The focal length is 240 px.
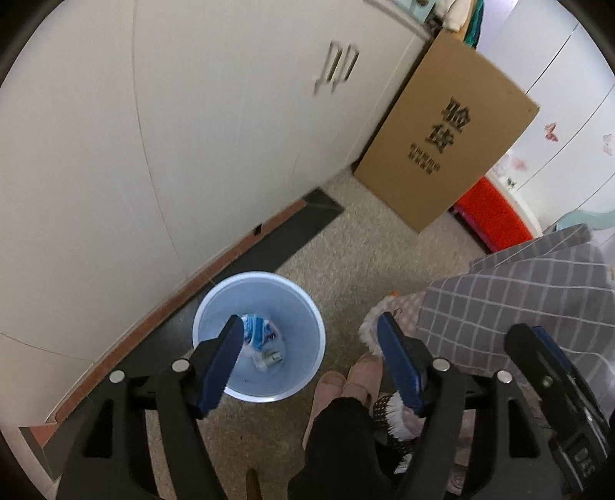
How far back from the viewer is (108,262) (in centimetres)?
28.8

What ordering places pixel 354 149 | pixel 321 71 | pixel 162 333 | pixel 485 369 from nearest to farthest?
pixel 485 369 → pixel 321 71 → pixel 162 333 → pixel 354 149

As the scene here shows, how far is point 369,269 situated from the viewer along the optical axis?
33.78 inches

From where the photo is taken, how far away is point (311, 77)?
0.353 m

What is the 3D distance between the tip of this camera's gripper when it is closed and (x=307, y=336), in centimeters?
38.1

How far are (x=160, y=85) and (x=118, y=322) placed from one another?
19.98 inches

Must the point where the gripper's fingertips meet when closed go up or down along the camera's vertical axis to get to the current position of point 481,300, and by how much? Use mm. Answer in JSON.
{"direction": "down", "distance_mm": 31}

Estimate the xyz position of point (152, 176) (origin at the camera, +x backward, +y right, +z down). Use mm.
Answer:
(-268, -221, -114)

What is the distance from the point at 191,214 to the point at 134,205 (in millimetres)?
142

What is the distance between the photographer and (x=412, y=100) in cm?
67.7

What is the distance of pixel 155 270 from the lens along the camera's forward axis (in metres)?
0.429

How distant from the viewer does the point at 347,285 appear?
80.0cm

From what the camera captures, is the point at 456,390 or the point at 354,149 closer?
the point at 456,390

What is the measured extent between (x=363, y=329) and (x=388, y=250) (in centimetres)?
45.6

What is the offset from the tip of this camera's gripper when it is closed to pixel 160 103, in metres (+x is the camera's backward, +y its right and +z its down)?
(-0.060, -0.172, -0.213)

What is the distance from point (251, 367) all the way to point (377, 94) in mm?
878

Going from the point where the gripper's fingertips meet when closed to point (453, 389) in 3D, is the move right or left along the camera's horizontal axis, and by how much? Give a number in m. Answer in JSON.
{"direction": "right", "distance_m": 0.047}

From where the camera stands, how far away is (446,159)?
744mm

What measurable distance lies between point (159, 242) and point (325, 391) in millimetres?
548

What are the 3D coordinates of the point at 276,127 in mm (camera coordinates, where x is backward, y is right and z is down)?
(-414, -64, -255)

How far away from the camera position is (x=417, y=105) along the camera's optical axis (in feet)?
2.234

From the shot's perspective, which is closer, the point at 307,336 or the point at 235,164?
the point at 235,164

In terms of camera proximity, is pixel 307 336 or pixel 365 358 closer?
pixel 307 336

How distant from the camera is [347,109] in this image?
0.564 m

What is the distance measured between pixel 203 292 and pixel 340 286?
443 mm

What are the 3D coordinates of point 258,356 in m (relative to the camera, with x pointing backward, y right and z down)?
(-0.551, -0.129, 0.249)

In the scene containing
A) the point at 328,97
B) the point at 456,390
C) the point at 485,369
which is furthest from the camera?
the point at 328,97
